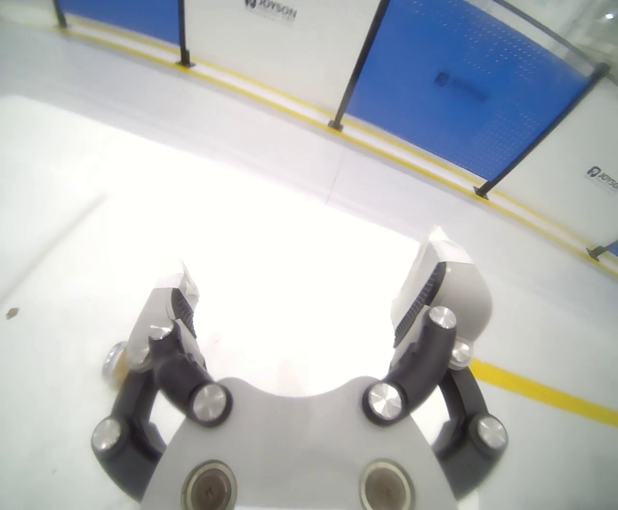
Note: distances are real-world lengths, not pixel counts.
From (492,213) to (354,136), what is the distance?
133.4 centimetres

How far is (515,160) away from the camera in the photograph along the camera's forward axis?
5.838 feet

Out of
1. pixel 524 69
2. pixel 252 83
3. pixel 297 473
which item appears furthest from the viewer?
pixel 252 83

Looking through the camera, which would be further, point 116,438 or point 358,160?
point 358,160

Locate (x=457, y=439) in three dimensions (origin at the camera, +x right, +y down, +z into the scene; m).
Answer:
(0.044, 0.057, 0.065)

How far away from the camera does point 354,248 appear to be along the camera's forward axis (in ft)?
1.374

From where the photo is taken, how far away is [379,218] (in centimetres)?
147.9

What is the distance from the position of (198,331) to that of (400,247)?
373mm

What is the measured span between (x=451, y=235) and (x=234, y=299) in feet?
5.506

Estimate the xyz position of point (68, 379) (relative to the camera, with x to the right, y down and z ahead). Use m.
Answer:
(-0.242, 0.133, 0.211)

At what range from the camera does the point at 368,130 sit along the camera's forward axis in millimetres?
1984

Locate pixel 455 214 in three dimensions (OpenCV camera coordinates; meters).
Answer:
(1.108, -0.249, 1.739)

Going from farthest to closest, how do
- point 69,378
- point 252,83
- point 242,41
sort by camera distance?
point 252,83 > point 242,41 > point 69,378

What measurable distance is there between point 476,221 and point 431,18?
1415 mm

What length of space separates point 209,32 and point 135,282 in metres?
2.363

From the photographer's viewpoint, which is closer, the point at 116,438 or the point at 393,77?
the point at 116,438

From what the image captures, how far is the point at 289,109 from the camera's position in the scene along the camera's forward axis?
193.7 centimetres

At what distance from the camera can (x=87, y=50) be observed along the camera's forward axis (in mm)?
1737

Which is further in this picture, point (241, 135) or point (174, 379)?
point (241, 135)

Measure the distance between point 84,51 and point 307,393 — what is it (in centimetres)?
301.6

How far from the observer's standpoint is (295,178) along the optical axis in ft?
4.853

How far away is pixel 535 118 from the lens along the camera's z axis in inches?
60.78

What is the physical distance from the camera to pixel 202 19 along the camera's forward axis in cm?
167.8
